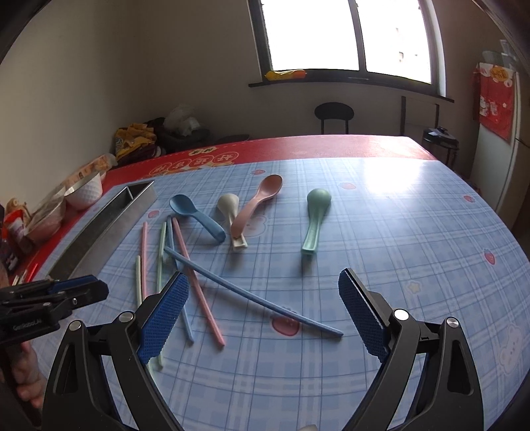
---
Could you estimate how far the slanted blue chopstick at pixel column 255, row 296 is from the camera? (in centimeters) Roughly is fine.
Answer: 18 cm
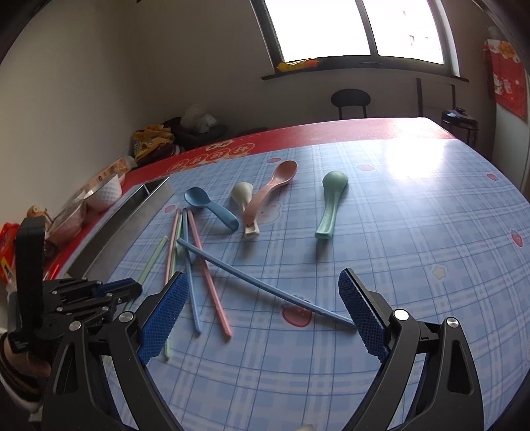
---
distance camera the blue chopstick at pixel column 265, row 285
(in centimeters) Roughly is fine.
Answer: 17 cm
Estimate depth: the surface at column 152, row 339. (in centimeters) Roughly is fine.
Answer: 7 cm
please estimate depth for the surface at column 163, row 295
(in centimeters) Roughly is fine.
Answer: 8 cm
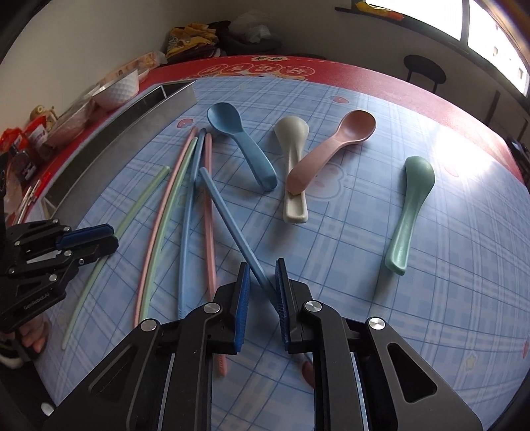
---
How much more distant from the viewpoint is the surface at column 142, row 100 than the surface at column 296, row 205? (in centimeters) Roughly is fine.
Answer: 11 cm
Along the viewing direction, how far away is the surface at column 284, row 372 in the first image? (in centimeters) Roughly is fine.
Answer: 12 cm
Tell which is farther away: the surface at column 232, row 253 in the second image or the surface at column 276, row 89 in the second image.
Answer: the surface at column 276, row 89 in the second image
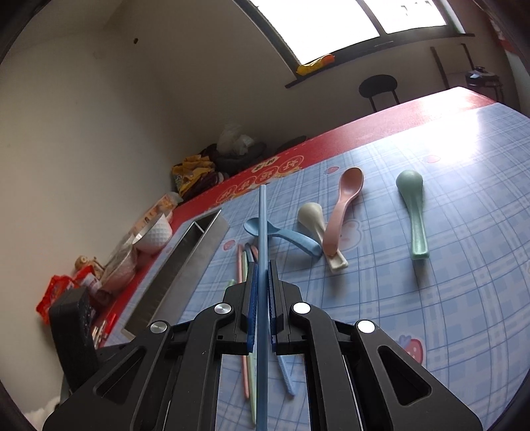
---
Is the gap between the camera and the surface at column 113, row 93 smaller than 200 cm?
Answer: yes
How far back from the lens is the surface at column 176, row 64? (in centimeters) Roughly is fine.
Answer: 106 cm
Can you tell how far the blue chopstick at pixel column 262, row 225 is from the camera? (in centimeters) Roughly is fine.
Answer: 14 cm
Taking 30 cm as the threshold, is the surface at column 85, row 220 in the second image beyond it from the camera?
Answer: yes
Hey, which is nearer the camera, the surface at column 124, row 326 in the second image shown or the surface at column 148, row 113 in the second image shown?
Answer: the surface at column 124, row 326 in the second image shown
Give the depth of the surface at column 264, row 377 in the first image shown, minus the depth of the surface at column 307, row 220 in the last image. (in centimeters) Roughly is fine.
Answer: -12 cm
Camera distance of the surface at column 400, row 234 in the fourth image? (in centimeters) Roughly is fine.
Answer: 16 cm
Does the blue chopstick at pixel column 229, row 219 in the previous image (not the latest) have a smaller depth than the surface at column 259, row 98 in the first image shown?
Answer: yes
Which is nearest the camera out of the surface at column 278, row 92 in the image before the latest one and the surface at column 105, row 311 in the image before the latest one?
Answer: the surface at column 105, row 311 in the image before the latest one
